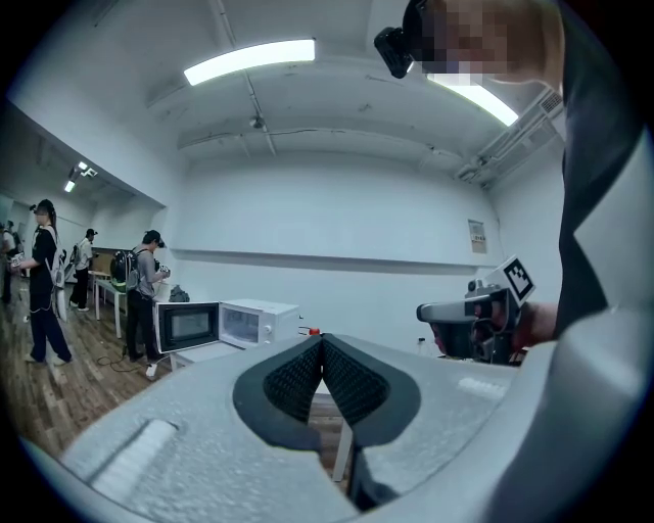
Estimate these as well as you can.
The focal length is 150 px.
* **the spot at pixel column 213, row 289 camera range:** 199.7cm
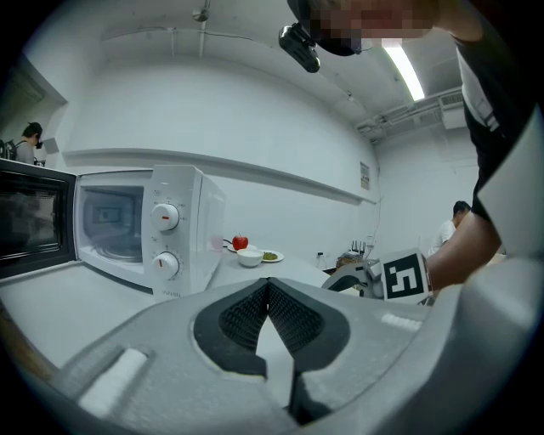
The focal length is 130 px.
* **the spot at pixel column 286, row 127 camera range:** 154.5cm
